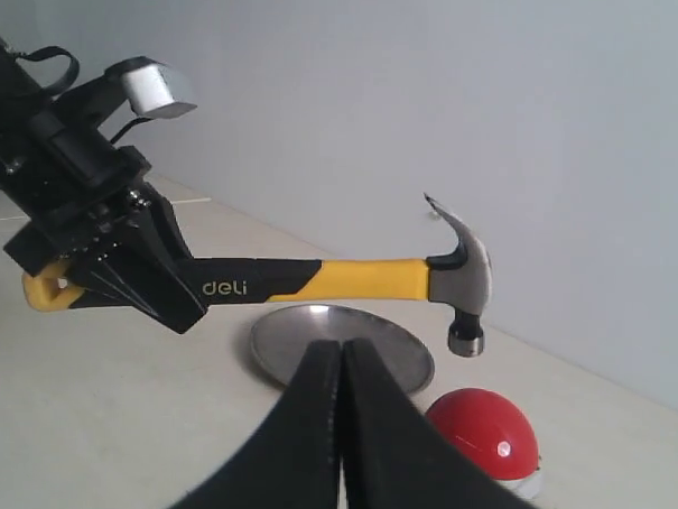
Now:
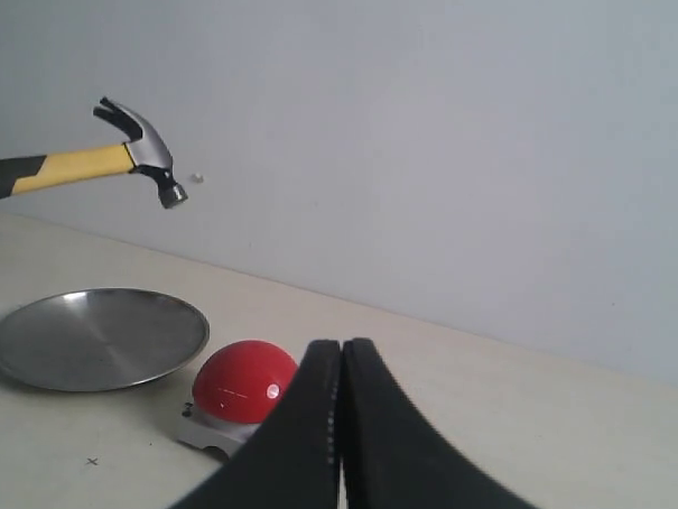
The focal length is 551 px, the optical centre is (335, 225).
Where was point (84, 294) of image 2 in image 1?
[326, 308]
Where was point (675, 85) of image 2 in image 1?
out of view
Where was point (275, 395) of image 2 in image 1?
[506, 453]
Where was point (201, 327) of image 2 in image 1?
[426, 363]
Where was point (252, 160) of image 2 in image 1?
[496, 205]
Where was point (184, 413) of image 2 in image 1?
hidden
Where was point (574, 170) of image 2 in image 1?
out of view
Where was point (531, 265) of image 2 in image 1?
out of view
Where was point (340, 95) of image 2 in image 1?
[606, 146]
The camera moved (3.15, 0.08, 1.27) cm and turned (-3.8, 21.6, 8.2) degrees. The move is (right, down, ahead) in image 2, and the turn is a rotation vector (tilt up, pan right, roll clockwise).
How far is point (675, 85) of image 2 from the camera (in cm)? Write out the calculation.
Match in image 1: out of view, so can't triangulate
Depth by eye ≈ 56.7 cm
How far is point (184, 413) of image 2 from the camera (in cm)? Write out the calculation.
Match in image 1: hidden, so can't triangulate
Depth by eye ≈ 45.1 cm
